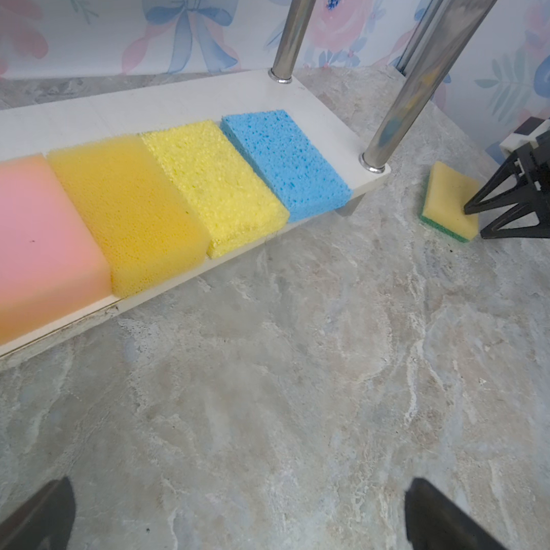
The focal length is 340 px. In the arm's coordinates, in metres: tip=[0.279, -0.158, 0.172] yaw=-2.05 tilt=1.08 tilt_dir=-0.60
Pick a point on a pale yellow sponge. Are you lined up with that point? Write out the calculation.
Pale yellow sponge: pixel (241, 211)
Where the gripper would land if it went straight down: (181, 531)
Gap right in the picture ≈ 0.022 m
Gap up in the picture ≈ 0.195 m
Picture right, in the arm's axes = (cos(yaw), sin(yaw)) = (cos(-2.05), sin(-2.05)) = (-0.461, -0.887)
Picture up, in the arm's axes = (-sin(yaw), cos(yaw)) = (0.887, -0.461)
Move = gap right × picture right + gap up × picture up = 0.022 × (-0.461, -0.887) + 0.195 × (0.887, -0.461) = (0.163, -0.109) m
New position = tip + move = (0.279, -0.158) + (0.163, -0.109) = (0.442, -0.267) m
Distance to move = √(0.163² + (-0.109)²) = 0.196 m
Lined up (within 0.02 m)? 0.196 ≥ 0.02, so no
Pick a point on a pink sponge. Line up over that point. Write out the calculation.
Pink sponge: pixel (28, 264)
Where the gripper would land if it went straight down: (181, 531)
Gap right in the picture ≈ -0.102 m
Gap up in the picture ≈ 0.112 m
Picture right, in the arm's axes = (cos(yaw), sin(yaw)) = (cos(-2.05), sin(-2.05)) = (-0.461, -0.887)
Picture up, in the arm's axes = (-sin(yaw), cos(yaw)) = (0.887, -0.461)
Move = gap right × picture right + gap up × picture up = -0.102 × (-0.461, -0.887) + 0.112 × (0.887, -0.461) = (0.146, 0.039) m
New position = tip + move = (0.279, -0.158) + (0.146, 0.039) = (0.425, -0.119) m
Distance to move = √(0.146² + 0.039²) = 0.151 m
Already lined up (within 0.02 m)? 0.151 ≥ 0.02, so no
